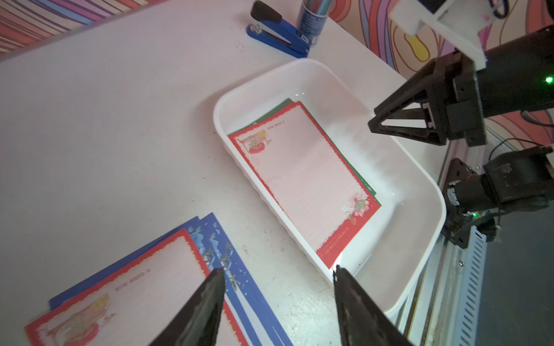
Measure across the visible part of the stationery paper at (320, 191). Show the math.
Real size ≈ 25.5 cm
Endpoints: (264, 116), (354, 235)
Apparent size = √((354 − 264)² + (235 − 116)²) = 149 px
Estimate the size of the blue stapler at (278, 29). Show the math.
Real size ≈ 14.3 cm
Endpoints: (251, 16), (309, 45)
Apparent size = √((309 − 251)² + (45 − 16)²) = 65 px
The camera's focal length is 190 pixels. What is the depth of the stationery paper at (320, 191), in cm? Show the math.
Depth = focal length × real size ÷ apparent size = 190 × 25.5 ÷ 149 = 32.5 cm
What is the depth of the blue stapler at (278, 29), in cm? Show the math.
Depth = focal length × real size ÷ apparent size = 190 × 14.3 ÷ 65 = 41.8 cm
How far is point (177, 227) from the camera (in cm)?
26.8
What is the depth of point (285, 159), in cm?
34.6
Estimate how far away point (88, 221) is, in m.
0.248
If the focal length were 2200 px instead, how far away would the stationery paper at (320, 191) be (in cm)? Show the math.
Depth = focal length × real size ÷ apparent size = 2200 × 25.5 ÷ 149 = 376.5 cm
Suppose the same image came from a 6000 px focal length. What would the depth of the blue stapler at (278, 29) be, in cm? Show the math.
Depth = focal length × real size ÷ apparent size = 6000 × 14.3 ÷ 65 = 1320.0 cm
